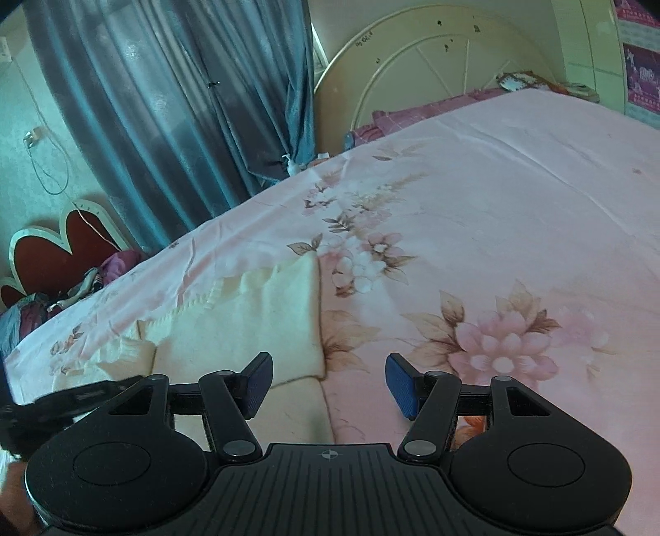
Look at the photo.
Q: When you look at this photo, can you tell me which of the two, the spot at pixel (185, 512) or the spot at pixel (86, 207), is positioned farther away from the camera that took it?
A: the spot at pixel (86, 207)
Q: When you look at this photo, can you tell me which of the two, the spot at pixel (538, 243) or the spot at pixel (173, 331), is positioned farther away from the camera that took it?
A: the spot at pixel (173, 331)
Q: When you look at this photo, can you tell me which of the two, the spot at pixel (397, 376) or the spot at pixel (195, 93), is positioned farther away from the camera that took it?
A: the spot at pixel (195, 93)
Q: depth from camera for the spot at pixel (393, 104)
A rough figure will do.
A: ~141cm
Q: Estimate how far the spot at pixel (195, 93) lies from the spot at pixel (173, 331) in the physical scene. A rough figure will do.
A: ~132cm
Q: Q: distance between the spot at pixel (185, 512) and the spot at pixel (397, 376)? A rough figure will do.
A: ~10cm
